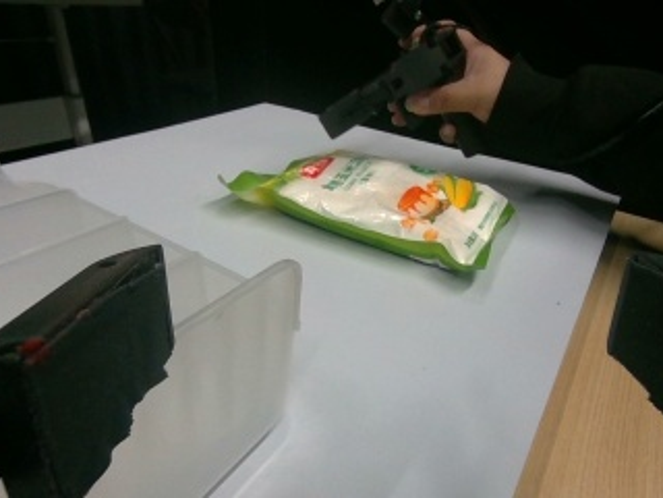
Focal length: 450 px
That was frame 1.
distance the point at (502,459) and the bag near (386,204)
Looks like 7.9 inches.
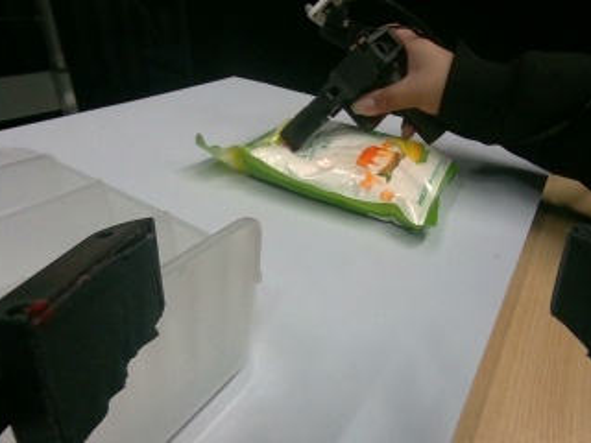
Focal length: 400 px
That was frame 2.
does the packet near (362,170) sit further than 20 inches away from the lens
no
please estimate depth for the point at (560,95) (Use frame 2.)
Close to 12.2 inches.
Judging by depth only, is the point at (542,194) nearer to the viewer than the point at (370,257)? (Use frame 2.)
no
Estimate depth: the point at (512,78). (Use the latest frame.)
Estimated at 13.0 inches.
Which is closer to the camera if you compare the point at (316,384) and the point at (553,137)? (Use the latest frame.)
The point at (316,384) is closest.
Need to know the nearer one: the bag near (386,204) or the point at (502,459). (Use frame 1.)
The point at (502,459) is in front.
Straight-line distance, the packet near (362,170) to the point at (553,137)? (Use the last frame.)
Just about 6.3 inches.
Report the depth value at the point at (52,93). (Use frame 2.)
It's about 65.6 inches away.
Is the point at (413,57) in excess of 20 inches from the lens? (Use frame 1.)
no
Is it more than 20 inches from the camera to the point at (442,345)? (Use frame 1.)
no
